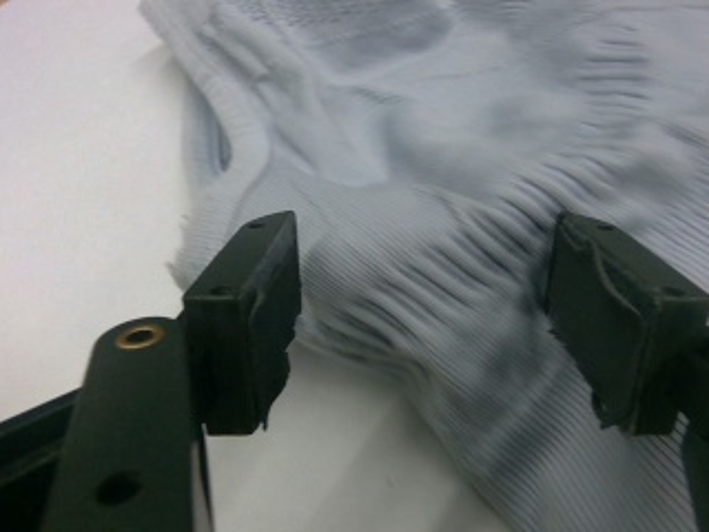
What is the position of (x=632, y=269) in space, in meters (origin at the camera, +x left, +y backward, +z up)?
(-0.047, -0.078, -0.001)

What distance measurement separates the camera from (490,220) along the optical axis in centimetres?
10.8

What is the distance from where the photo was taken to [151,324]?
0.077m

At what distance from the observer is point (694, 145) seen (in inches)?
4.67

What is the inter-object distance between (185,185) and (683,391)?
0.607 ft

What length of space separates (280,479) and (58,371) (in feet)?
0.279

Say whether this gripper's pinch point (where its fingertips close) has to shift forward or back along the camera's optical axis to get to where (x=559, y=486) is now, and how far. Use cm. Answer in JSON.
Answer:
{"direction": "back", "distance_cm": 2.0}

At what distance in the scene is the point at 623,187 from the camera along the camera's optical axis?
0.372 ft

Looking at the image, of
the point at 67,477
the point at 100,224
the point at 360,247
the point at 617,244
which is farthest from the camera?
the point at 100,224

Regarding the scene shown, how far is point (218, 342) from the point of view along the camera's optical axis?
0.077 metres

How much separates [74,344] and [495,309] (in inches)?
5.48

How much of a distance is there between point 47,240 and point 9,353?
0.160ft

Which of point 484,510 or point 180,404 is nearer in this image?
point 180,404

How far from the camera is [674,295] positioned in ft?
0.233

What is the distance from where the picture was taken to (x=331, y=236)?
0.390 feet

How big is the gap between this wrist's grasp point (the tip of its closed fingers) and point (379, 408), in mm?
45

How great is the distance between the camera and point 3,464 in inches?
2.53

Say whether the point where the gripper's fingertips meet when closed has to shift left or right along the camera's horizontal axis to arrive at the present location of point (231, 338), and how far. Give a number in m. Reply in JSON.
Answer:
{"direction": "left", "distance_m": 0.038}

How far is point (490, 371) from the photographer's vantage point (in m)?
0.098

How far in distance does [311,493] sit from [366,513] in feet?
0.050

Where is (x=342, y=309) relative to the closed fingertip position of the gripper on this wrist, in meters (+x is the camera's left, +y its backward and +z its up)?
(0.021, -0.003, -0.008)

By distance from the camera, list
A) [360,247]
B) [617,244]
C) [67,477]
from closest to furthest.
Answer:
[67,477] → [617,244] → [360,247]

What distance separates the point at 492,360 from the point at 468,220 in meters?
0.032

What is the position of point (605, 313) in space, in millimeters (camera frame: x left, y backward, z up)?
(-44, -81, -8)

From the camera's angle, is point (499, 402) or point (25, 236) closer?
point (499, 402)

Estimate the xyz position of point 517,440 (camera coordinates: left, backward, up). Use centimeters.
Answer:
(-3.3, -9.5, -3.5)

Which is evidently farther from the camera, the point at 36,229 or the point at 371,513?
the point at 36,229
